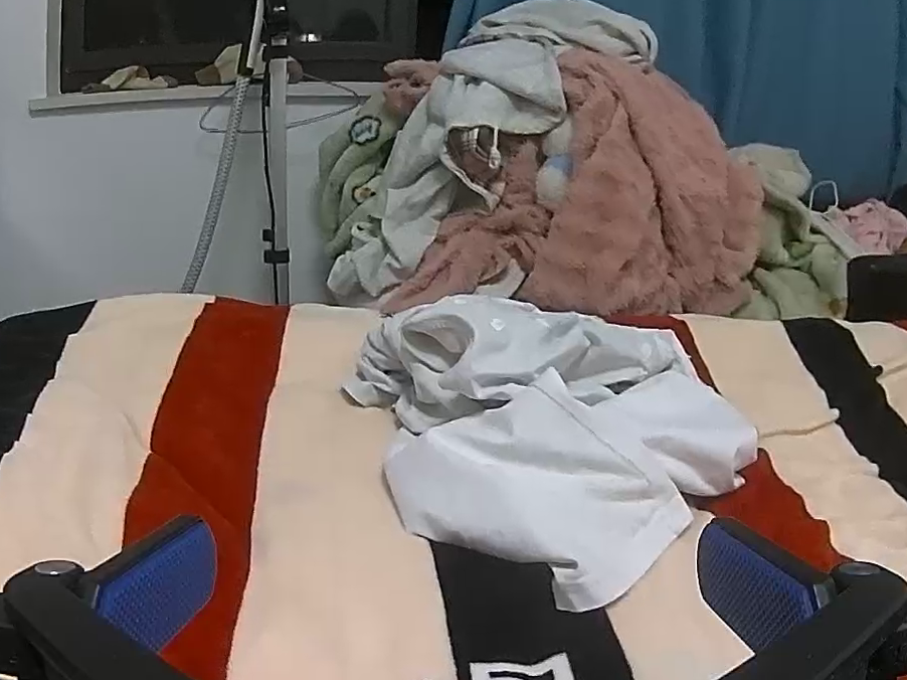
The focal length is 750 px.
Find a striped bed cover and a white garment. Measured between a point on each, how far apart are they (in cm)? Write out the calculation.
Striped bed cover: pixel (79, 426), depth ≈ 49.4 cm
White garment: pixel (448, 357), depth ≈ 54.8 cm
Offset across the image ≈ 27.2 cm
Depth offset = 54.8 − 49.4 = 5.4 cm
Straight-line distance = √(offset across the image² + depth offset²) = √(27.2² + 5.4²) = 27.7 cm
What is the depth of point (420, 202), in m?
1.340
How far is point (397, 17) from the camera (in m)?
1.738
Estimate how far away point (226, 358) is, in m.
0.629
